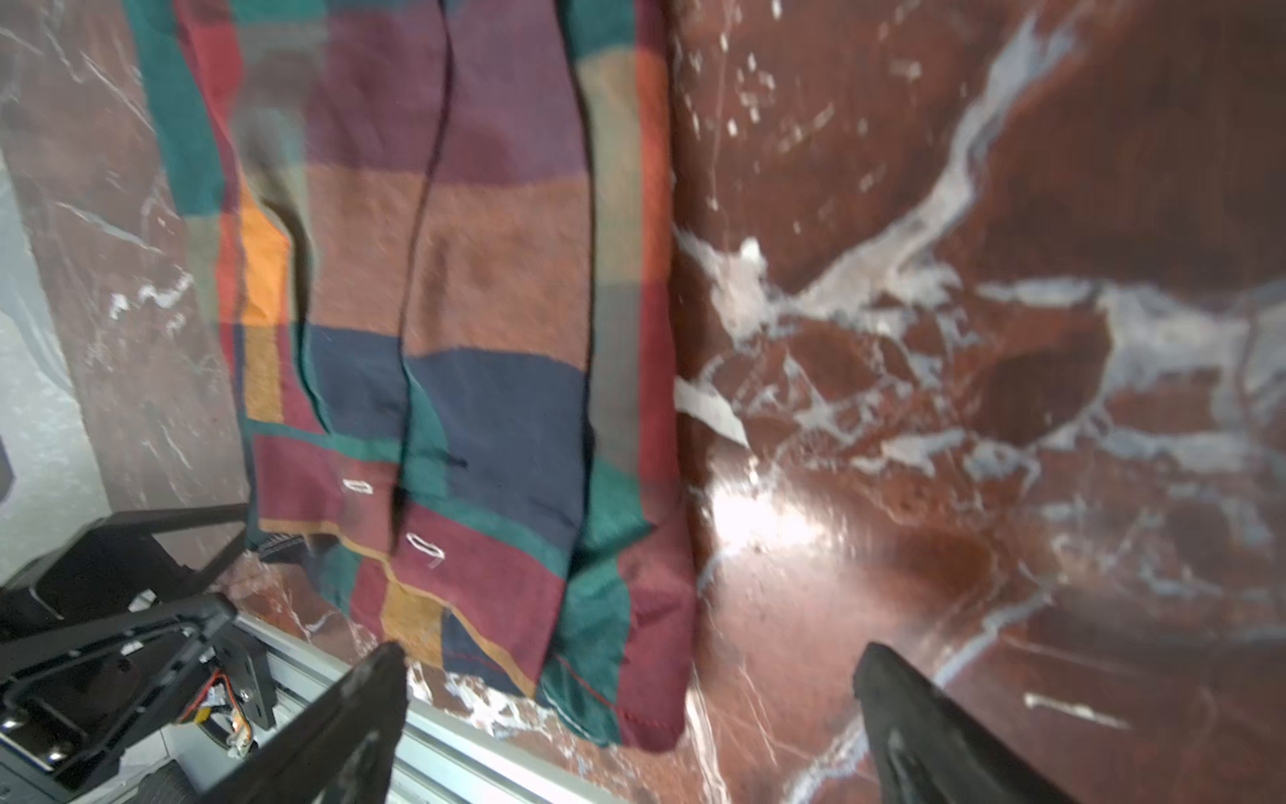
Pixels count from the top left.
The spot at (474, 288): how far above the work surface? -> Roughly 1.7 cm
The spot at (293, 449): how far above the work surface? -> Roughly 2.8 cm
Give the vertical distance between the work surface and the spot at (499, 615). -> Roughly 2.1 cm
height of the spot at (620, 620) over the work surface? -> Roughly 1.6 cm
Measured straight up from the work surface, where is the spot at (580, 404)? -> Roughly 1.5 cm
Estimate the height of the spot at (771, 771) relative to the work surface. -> Roughly 0.0 cm
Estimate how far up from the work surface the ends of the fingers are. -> Roughly 5.4 cm
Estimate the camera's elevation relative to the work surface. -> Roughly 12.4 cm
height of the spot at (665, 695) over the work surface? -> Roughly 1.7 cm
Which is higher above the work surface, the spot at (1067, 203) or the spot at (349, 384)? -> The spot at (349, 384)
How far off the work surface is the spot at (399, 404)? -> Roughly 1.8 cm
